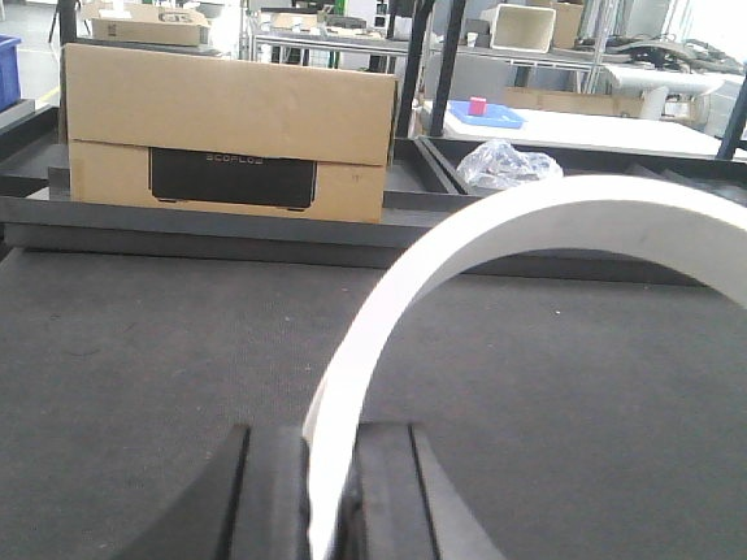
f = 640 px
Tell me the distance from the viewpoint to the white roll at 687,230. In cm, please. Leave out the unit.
17.2
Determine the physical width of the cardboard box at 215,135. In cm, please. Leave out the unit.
21.1
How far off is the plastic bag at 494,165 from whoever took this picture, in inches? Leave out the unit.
69.0
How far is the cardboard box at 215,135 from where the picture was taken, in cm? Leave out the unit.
91.9
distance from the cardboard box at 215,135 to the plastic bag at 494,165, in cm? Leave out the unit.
105.0
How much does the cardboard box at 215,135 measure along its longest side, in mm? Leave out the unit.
448
